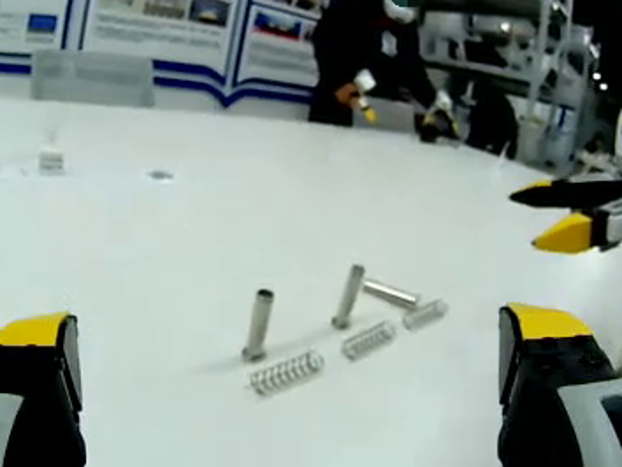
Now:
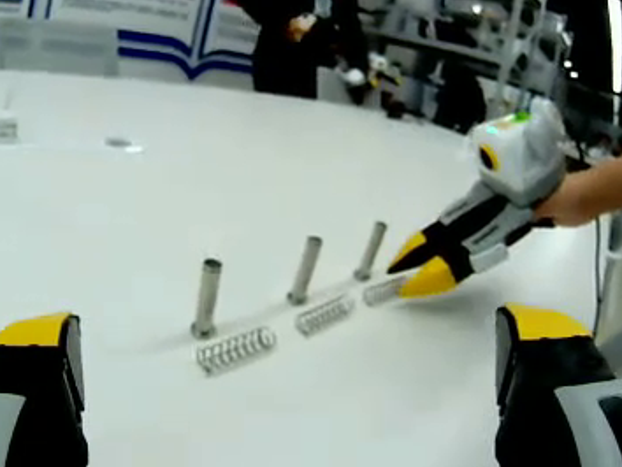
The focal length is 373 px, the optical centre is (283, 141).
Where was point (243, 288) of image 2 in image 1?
[291, 314]
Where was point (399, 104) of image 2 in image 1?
[433, 127]
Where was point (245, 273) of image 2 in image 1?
[293, 298]
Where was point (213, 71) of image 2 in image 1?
[247, 99]
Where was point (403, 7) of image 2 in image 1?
[432, 29]
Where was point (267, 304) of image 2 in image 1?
[314, 329]
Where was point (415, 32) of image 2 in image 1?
[445, 53]
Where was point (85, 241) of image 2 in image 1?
[135, 271]
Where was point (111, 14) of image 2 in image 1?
[144, 44]
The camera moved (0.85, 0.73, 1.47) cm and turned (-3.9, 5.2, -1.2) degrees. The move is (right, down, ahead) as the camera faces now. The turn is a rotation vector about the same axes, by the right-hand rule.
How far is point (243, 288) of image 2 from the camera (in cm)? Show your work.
In image 1: (291, 314)
Lens distortion: too large to triangulate
Depth by eye ~ 27.7 cm
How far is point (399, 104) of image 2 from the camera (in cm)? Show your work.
In image 1: (433, 127)
Lens distortion: too large to triangulate
Depth by eye ~ 157.3 cm
